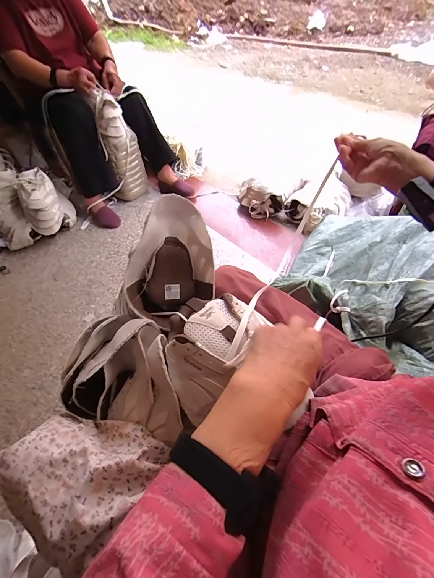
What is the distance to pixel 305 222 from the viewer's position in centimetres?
120.5

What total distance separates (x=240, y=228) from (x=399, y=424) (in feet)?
3.686

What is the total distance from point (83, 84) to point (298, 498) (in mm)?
1418

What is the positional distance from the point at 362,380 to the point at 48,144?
5.430ft

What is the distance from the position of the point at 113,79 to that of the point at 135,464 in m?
1.376

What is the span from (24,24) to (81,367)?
4.659ft

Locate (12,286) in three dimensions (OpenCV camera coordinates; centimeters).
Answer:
(-82.3, -1.2, 112.1)

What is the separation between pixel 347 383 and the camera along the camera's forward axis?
1.142 ft

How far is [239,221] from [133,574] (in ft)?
4.099

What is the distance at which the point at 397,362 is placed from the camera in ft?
2.109

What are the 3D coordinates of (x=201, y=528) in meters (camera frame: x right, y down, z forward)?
(-0.009, 0.147, 0.170)

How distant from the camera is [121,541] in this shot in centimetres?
16.6

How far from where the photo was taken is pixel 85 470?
0.314m

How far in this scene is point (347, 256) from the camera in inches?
38.72

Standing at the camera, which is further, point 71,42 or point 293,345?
point 71,42

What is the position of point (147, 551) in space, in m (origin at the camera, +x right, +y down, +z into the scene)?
(-0.040, 0.150, 0.159)

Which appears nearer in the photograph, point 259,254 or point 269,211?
point 259,254

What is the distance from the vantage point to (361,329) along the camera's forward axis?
2.252 ft

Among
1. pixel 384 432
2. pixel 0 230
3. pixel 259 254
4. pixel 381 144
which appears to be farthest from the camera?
pixel 0 230

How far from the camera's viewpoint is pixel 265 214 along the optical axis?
4.143ft

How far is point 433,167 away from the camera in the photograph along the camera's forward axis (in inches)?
15.55

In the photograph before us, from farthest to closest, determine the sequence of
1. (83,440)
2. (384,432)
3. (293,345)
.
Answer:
1. (83,440)
2. (293,345)
3. (384,432)

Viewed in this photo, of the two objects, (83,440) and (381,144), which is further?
(381,144)
